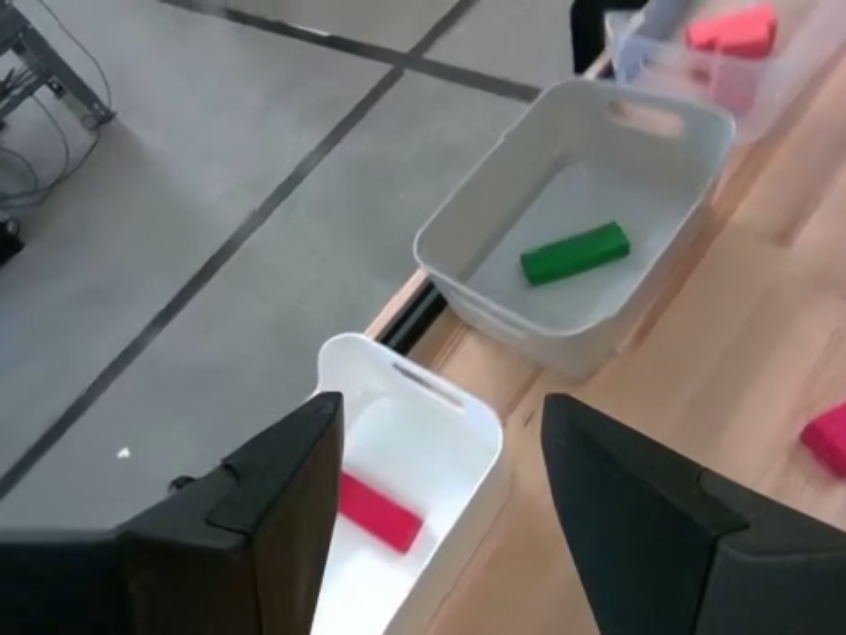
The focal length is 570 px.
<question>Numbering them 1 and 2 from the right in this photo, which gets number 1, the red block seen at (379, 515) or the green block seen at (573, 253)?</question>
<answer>the green block</answer>
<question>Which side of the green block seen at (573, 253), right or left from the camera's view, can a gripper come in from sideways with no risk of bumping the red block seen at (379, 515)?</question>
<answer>right</answer>
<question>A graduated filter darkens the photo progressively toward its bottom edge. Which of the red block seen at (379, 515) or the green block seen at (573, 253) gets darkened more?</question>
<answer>the red block</answer>
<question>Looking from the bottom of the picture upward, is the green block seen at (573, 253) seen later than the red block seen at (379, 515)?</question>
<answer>yes</answer>
